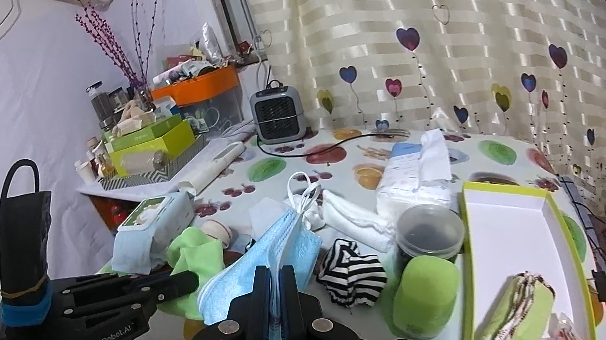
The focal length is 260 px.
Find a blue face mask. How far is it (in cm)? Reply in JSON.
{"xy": [287, 242], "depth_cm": 14.5}
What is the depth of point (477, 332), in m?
0.161
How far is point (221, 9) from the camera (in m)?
0.701
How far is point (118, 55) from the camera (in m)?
0.823
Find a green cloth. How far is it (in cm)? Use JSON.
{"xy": [194, 252], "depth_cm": 21.5}
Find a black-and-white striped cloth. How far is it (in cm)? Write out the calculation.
Position in the image: (354, 278)
Edge pixels: (334, 302), (365, 255)
Span in pixels = √((365 − 334)² + (302 − 255)²) = 56 px
True span ≈ 5.4 cm
Distance from the camera = focal length × true span ÷ span in pixels = 260 × 5.4 ÷ 56 = 25.1 cm
